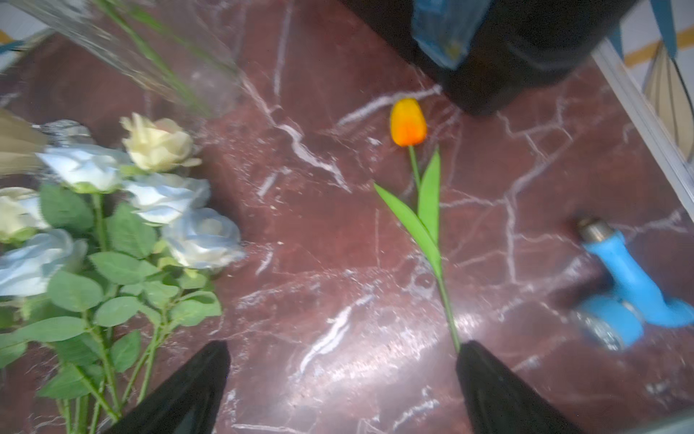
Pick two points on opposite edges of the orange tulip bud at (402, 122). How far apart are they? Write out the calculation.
Physical span ≈ 3.4 cm
Opposite edges: (390, 124), (424, 119)
Span in pixels = √((424 - 390)² + (124 - 119)²) = 34 px
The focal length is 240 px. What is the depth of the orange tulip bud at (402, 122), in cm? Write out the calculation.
Distance from the camera = focal length · physical span / span in pixels = 240 · 3.4 / 34 = 24.0 cm
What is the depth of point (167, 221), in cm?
26.1
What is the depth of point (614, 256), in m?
0.218
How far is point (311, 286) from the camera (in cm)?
28.3
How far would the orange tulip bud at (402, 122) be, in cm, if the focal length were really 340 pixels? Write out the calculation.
Distance from the camera = focal length · physical span / span in pixels = 340 · 3.4 / 34 = 34.0 cm
